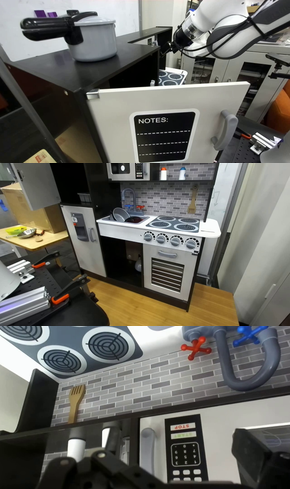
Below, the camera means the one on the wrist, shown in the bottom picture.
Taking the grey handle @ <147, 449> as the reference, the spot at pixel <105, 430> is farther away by 8.8 centimeters.
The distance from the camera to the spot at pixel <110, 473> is 9.7 centimeters.
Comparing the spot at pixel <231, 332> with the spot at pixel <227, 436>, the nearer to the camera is the spot at pixel <227, 436>.
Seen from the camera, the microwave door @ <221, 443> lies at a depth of 25.0 centimeters.
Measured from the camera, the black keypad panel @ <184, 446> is 26.5 centimeters away.
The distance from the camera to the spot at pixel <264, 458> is 12.5 centimeters.
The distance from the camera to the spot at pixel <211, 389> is 40.9 centimeters.
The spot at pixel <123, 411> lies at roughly 47.3 centimeters from the camera.
